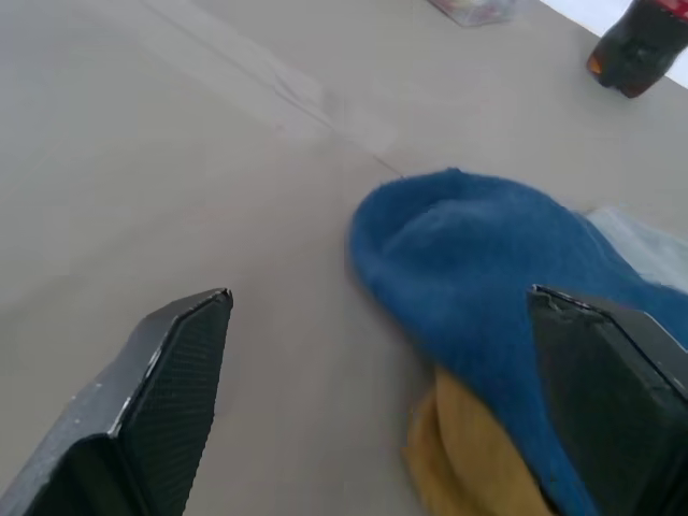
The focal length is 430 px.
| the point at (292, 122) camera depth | 23.0 cm. |
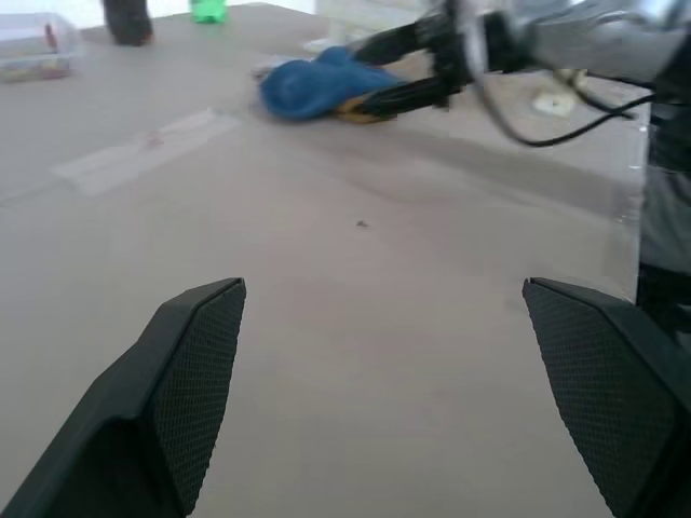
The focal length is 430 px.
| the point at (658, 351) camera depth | 6.4 cm. |
